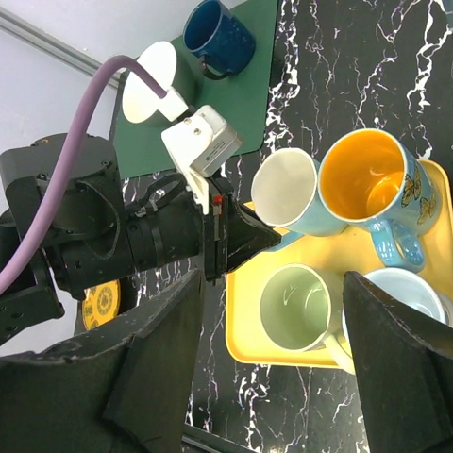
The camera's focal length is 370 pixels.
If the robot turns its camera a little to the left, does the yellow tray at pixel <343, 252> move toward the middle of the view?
no
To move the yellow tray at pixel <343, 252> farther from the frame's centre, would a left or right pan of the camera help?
left
